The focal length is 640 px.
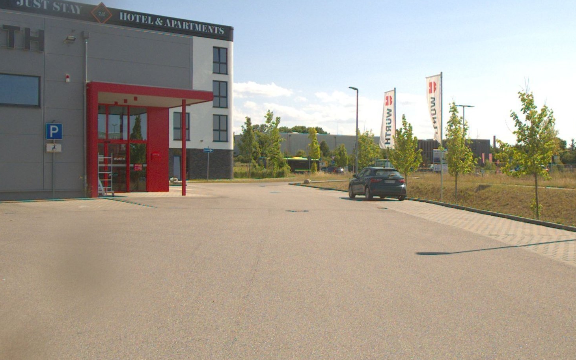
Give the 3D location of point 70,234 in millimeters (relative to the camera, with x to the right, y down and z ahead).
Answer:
(-4612, 1092, 13752)

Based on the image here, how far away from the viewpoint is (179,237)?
13.2 m

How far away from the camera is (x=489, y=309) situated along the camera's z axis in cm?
673

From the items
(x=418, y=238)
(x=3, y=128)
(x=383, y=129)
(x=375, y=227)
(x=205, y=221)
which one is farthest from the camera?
(x=383, y=129)

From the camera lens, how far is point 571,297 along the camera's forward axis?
7280 millimetres

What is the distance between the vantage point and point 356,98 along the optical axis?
3831cm

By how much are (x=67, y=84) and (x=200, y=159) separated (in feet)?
119

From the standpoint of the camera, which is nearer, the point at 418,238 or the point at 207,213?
the point at 418,238

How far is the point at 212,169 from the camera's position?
205ft

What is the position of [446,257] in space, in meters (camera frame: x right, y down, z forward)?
(2.59, 1.20, 10.36)

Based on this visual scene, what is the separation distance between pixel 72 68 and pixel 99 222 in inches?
434

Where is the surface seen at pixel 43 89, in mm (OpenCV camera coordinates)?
(-9379, -3321, 24755)

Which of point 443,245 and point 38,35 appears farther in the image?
point 38,35

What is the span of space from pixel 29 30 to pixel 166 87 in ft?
18.6

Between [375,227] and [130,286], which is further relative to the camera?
[375,227]

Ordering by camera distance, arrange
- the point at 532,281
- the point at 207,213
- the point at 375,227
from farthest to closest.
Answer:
the point at 207,213 > the point at 375,227 > the point at 532,281

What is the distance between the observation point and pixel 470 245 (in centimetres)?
1184

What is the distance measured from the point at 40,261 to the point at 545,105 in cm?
2245

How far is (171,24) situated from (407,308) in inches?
2214

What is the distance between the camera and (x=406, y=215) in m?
18.9

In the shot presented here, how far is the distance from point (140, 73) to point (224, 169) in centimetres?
3631

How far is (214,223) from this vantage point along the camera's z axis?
16140 millimetres

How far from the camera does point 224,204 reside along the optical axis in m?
22.5
